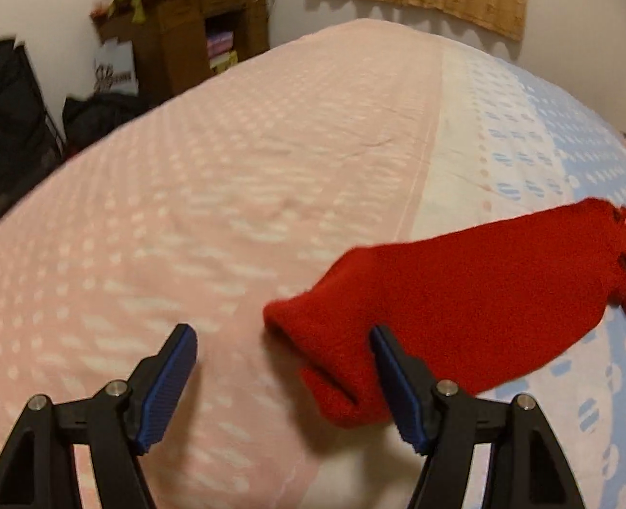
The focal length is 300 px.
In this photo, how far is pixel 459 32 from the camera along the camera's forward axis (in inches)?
55.28

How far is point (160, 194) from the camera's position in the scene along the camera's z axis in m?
0.19

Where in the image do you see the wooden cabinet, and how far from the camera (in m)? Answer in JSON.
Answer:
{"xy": [181, 43], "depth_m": 1.110}

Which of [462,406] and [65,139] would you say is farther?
[65,139]

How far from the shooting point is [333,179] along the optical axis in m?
0.22

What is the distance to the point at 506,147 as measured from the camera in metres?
0.32

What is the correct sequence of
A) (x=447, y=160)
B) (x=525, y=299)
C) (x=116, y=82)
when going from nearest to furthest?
1. (x=525, y=299)
2. (x=447, y=160)
3. (x=116, y=82)

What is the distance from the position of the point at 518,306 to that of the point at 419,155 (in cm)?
17.1

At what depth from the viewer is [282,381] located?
0.12m

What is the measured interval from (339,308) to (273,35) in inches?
97.24

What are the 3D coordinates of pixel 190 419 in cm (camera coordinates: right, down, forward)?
(-5.1, 7.2, 10.5)

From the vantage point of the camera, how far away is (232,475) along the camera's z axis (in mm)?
92

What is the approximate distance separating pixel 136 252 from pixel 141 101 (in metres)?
1.58

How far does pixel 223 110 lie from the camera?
0.932 feet

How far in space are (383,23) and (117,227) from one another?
4.048ft

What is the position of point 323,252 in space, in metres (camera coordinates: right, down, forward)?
(0.006, -0.001, 0.171)

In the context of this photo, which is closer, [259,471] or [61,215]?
[259,471]

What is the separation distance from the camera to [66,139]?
1022mm
